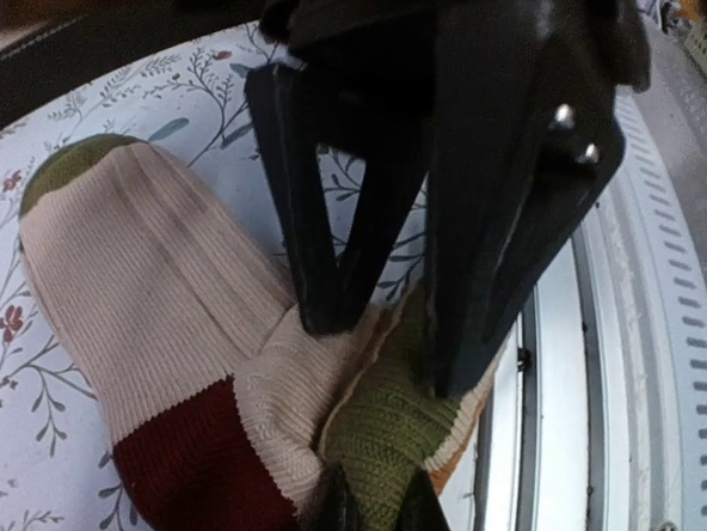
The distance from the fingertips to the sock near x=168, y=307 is 85 mm.
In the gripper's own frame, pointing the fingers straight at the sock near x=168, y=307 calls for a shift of 68 mm left and 28 mm up.
